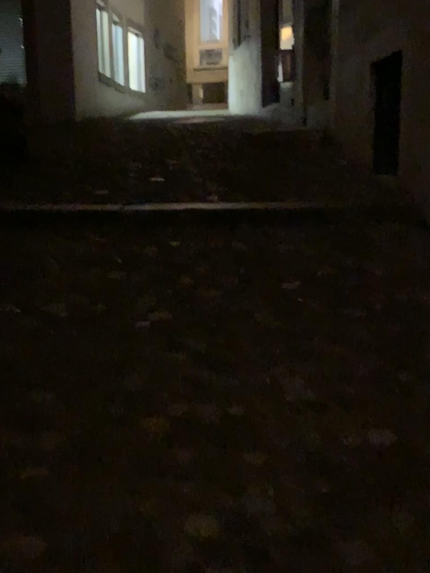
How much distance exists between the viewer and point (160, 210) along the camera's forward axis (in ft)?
14.3

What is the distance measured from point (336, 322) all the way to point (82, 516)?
55.8 inches

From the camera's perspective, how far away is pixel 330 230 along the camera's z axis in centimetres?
399

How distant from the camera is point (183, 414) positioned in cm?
228

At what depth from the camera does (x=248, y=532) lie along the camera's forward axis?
1780mm

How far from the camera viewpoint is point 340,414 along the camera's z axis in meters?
2.27

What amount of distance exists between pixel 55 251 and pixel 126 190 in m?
1.18

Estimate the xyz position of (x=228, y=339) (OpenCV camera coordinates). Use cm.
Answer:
(5, 20, 276)

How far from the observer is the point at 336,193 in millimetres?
4655

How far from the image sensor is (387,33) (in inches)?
186

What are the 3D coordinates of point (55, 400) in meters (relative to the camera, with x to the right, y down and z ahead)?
(-0.52, 0.37, 2.32)

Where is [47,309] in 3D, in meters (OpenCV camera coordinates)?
(-0.69, 0.09, 3.00)

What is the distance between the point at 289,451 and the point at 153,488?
0.43 meters

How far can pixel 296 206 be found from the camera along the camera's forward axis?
14.4 feet

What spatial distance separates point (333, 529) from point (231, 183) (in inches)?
134

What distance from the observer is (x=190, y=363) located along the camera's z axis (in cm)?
259
